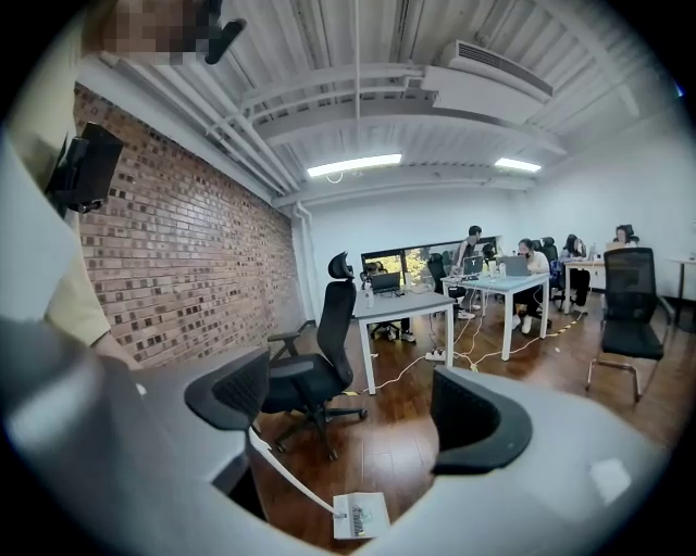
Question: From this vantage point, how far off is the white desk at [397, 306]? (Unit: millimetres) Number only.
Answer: 1261

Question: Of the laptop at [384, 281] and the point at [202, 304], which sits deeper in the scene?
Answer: laptop at [384, 281]

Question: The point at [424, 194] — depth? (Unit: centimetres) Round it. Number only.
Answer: 317

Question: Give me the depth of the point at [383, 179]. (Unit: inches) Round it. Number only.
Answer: 98

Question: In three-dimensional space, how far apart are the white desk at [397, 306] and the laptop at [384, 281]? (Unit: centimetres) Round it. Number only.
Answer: 66

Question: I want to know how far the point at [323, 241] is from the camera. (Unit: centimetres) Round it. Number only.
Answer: 327

